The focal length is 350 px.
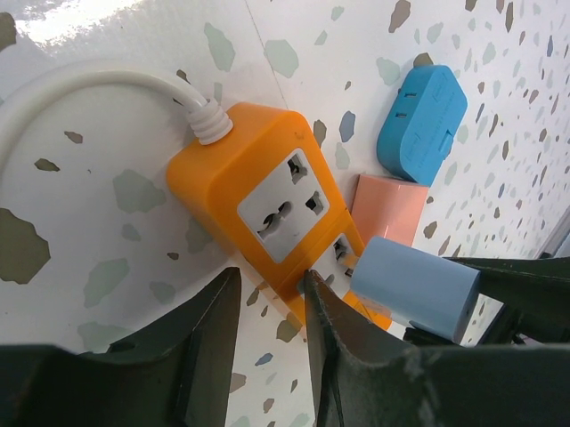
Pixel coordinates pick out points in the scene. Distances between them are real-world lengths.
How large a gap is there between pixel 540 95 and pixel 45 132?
41.4cm

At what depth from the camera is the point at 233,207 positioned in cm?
11.5

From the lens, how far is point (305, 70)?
0.154 meters

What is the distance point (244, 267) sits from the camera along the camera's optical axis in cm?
16.3

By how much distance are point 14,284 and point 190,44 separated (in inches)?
3.82

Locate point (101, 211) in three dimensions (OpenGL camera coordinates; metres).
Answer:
(-0.065, 0.002, -0.118)

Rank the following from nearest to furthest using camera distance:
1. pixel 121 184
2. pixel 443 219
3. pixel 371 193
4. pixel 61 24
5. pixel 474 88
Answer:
pixel 61 24 < pixel 121 184 < pixel 371 193 < pixel 474 88 < pixel 443 219

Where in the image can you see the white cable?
(90, 75)

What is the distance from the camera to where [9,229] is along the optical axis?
0.103 meters

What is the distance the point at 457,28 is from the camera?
0.718 feet

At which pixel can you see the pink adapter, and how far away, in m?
(388, 207), 0.186 m

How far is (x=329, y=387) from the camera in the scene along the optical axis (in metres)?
0.062

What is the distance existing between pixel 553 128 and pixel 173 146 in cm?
45.2

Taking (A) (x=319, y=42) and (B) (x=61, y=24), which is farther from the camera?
(A) (x=319, y=42)

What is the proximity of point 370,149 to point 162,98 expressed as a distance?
4.73 inches

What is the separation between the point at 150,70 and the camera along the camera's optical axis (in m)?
0.112

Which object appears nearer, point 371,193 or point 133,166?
point 133,166

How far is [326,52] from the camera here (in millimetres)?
159

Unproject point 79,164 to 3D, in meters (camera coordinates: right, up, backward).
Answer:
(-0.067, 0.017, -0.110)
